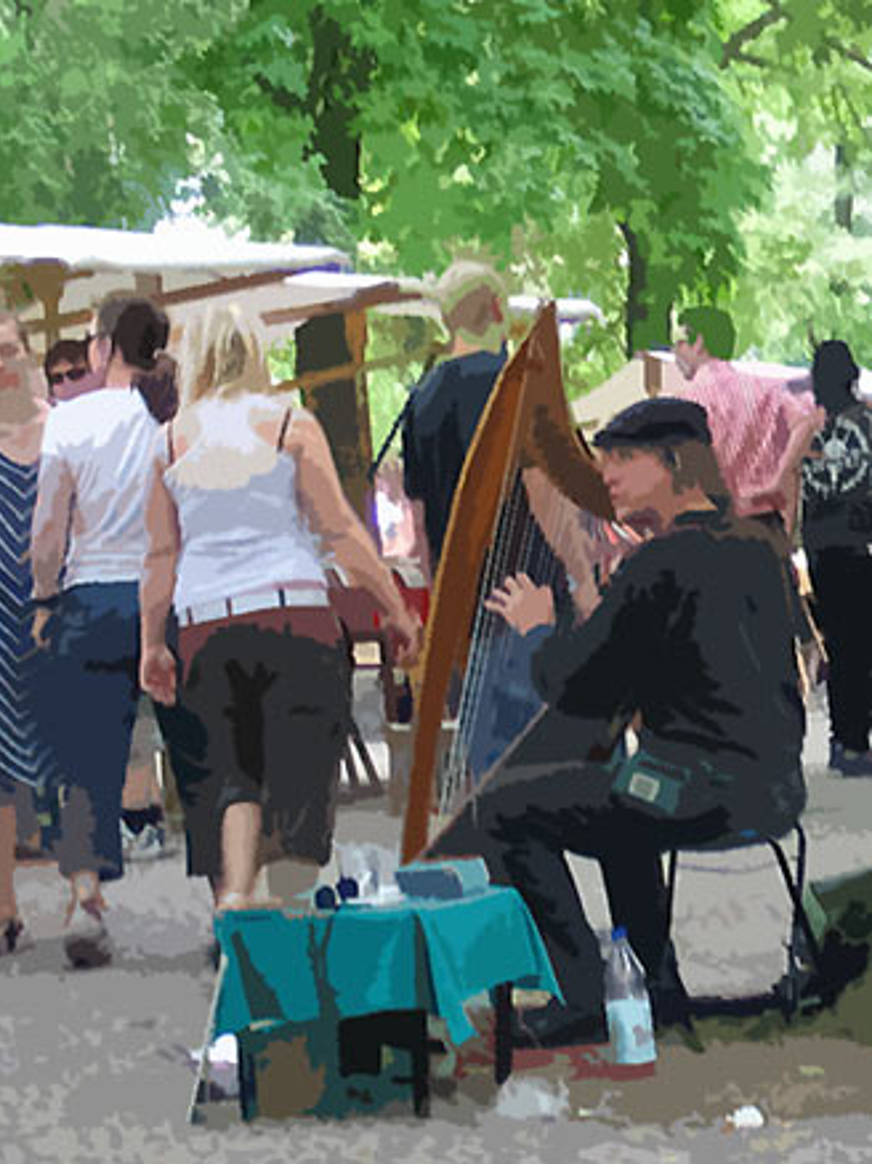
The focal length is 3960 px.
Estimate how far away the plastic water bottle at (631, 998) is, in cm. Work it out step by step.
Endpoints: (620, 929), (634, 1067)
Physical size ≈ 32.3 cm
Size in pixels = √((634 − 620)² + (1067 − 929)²) = 139 px
Depth = focal length × physical size / size in pixels = 3960 × 32.3 / 139 = 920.2 cm
